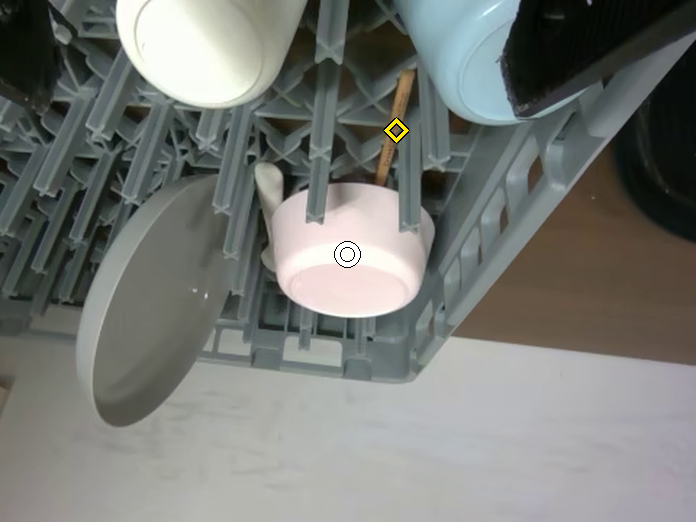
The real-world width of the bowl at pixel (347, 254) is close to 11cm.
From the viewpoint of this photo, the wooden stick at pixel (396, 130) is 29cm away.
